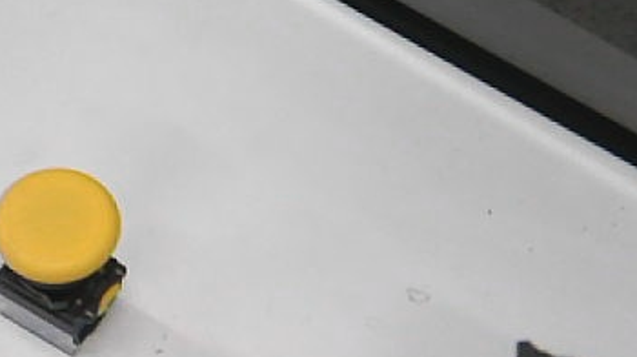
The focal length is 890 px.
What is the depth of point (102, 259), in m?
0.268
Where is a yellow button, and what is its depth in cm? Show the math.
Pixel: (57, 217)
Edges: (56, 168), (56, 283)
Apparent span = 283 − 168 = 115 px
Actual span ≈ 3.7 cm
Depth = focal length × actual span / apparent span = 890 × 3.7 / 115 = 28.6 cm
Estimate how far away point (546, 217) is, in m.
0.390
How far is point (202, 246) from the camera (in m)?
0.356
